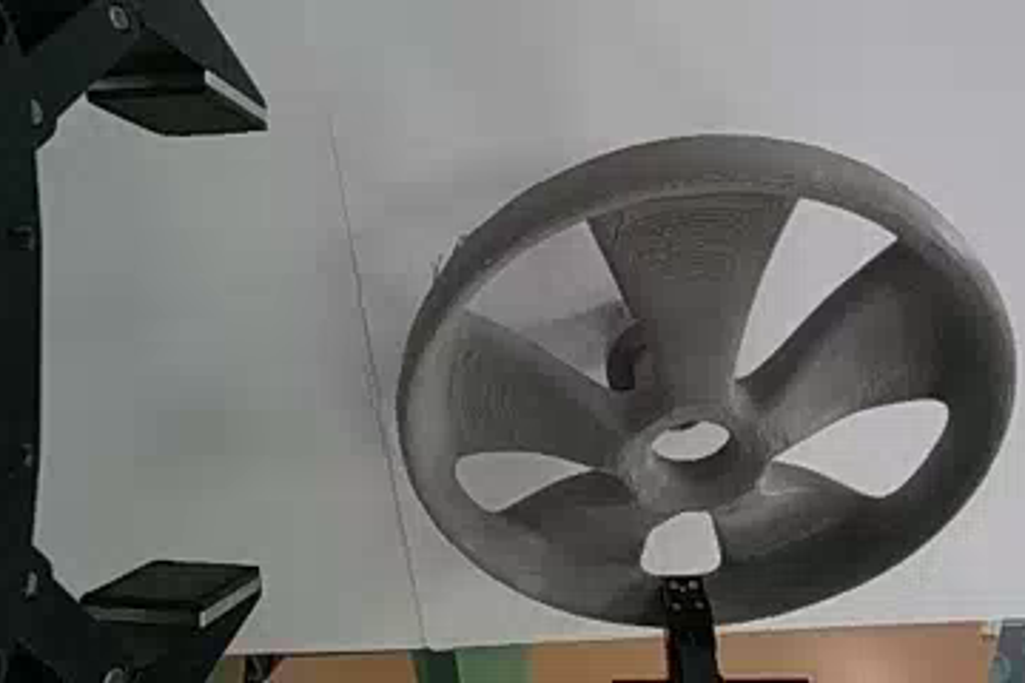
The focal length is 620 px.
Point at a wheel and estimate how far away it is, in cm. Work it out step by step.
Position in the image: (889, 323)
Opposite edges: (402, 381), (1012, 381)
Size in pixels = 1012 - 402 = 610 px
Actual size ≈ 26.4 cm
Distance from the camera = focal length · actual size / size in pixels = 620 · 26.4 / 610 = 26.8 cm
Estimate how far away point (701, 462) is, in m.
0.320
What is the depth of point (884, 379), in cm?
29.3
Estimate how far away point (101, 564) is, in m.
0.510
